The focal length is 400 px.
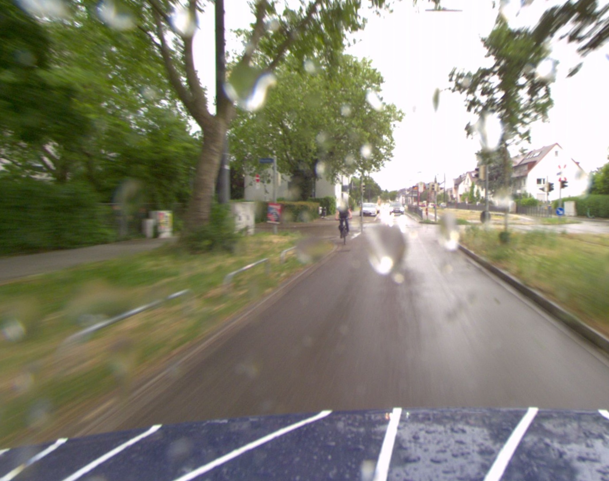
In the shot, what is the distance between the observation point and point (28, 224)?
39.2ft

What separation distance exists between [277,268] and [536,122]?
26.2 feet

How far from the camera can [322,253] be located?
13709 millimetres

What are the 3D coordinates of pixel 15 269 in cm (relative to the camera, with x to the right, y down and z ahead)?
(-599, 57, 1056)

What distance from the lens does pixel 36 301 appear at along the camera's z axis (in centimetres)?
762

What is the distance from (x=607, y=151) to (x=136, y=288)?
3819cm

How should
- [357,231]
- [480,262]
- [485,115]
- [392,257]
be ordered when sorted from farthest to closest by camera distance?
[357,231]
[392,257]
[485,115]
[480,262]

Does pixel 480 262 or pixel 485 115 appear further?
pixel 485 115

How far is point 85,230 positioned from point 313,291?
8.68 meters

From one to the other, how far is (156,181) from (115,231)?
2.66 metres

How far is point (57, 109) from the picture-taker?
11204mm

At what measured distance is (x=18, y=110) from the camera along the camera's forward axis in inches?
439

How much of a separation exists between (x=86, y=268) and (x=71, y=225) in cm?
352

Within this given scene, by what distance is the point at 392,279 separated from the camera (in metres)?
8.74

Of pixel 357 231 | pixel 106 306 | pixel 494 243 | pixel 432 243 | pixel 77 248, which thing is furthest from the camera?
pixel 357 231

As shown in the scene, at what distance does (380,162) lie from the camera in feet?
124

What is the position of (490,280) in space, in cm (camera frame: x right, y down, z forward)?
(381, 85, 761)

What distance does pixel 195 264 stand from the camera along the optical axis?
36.5 feet

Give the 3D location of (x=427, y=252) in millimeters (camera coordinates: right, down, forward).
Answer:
(4077, 406, 12522)

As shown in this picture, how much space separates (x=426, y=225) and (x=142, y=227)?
15.7 meters

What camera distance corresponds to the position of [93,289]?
8.51m

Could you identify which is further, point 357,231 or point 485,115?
point 357,231

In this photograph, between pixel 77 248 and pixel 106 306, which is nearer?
pixel 106 306
